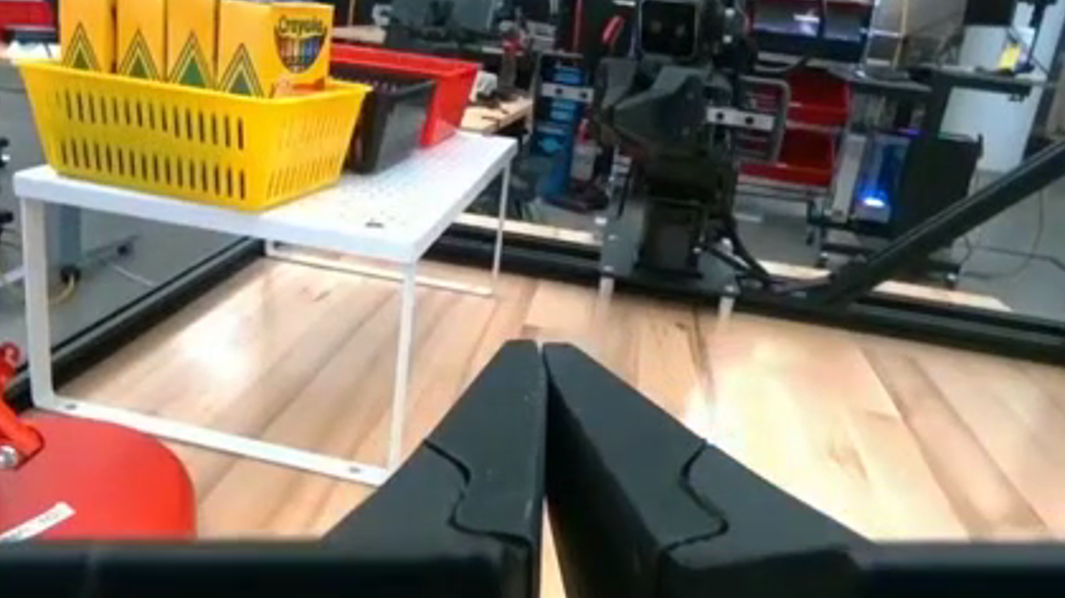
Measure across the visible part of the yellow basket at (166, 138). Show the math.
True size ≈ 15.6 cm
Edge pixels: (40, 128), (346, 149)
Size in pixels = √((346 - 40)² + (149 - 128)²) = 307 px
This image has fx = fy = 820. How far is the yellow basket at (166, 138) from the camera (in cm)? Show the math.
Depth = focal length · true size / size in pixels = 820 · 15.6 / 307 = 41.7 cm
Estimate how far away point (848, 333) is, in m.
0.721
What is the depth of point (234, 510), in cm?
39.8
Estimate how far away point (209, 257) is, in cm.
67.3
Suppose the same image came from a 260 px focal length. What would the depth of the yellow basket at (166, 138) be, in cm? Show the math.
Depth = focal length · true size / size in pixels = 260 · 15.6 / 307 = 13.2 cm
